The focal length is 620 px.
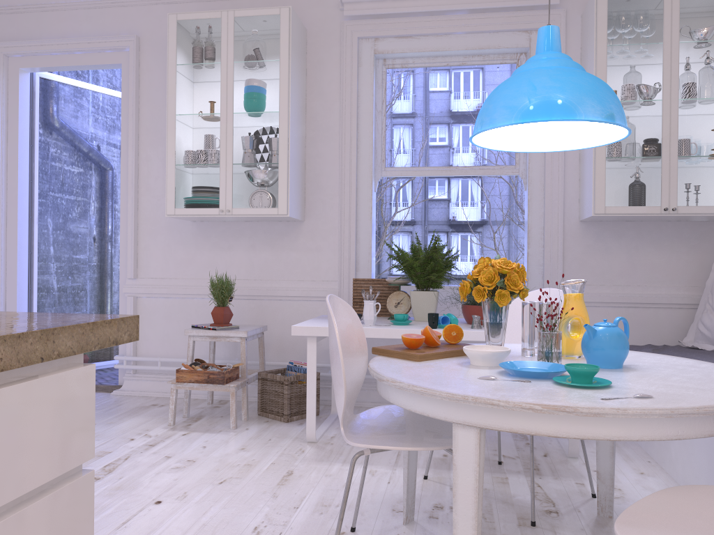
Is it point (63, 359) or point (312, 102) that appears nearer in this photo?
point (63, 359)

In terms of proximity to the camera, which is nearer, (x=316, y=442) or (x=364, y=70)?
(x=316, y=442)

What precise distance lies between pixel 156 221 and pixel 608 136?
315cm

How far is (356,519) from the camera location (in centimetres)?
216

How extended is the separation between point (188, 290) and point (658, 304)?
3097mm

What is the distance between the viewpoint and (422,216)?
7426 mm

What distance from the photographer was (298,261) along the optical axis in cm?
424

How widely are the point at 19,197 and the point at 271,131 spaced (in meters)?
2.18

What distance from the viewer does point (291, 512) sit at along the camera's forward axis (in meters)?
2.33

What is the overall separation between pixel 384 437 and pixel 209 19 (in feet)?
10.2

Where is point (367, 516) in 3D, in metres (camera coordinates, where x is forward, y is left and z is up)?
(2.30, -0.04, -0.93)

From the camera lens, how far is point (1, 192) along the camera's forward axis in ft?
15.1

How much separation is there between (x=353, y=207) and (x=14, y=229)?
2591 millimetres

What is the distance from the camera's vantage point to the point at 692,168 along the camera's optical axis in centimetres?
346

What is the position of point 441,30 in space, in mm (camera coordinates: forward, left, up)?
(4073, -558, 1564)

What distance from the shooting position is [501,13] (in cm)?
400

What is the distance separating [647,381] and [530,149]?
46.7 inches

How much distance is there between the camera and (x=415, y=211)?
7.44 metres

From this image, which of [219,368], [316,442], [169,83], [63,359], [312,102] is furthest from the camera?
[312,102]

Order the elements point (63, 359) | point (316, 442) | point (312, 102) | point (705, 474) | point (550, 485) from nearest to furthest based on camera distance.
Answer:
point (63, 359)
point (705, 474)
point (550, 485)
point (316, 442)
point (312, 102)

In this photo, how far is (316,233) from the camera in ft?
13.8

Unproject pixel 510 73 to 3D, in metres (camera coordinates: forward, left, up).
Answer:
(4.15, -1.03, 1.30)

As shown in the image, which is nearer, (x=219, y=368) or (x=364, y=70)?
(x=219, y=368)
